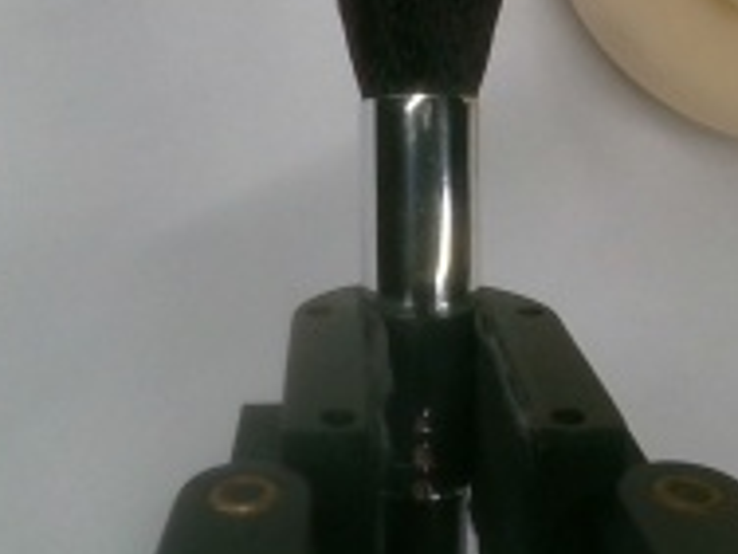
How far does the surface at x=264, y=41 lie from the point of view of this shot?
I'd say 16.6 cm.
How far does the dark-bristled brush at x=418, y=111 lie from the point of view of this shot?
I'd say 7.6 cm.
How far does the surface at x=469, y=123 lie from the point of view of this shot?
I'd say 7.9 cm.
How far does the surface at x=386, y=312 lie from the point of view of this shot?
I'd say 8.1 cm.
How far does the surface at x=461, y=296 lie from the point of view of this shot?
I'd say 8.1 cm.
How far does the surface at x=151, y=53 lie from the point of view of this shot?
I'd say 16.2 cm.
